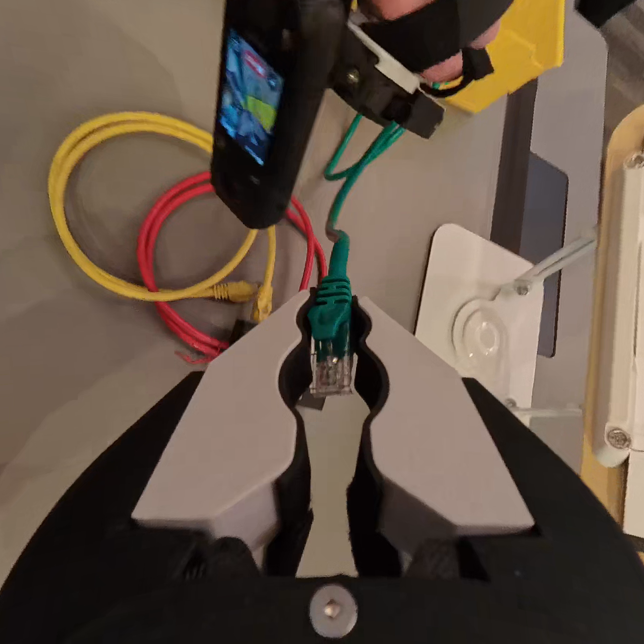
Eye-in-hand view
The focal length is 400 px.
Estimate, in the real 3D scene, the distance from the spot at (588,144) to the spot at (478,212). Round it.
26 cm

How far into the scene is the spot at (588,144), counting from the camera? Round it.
56 cm

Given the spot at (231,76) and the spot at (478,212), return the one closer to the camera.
The spot at (231,76)

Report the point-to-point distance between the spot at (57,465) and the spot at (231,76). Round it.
26 cm

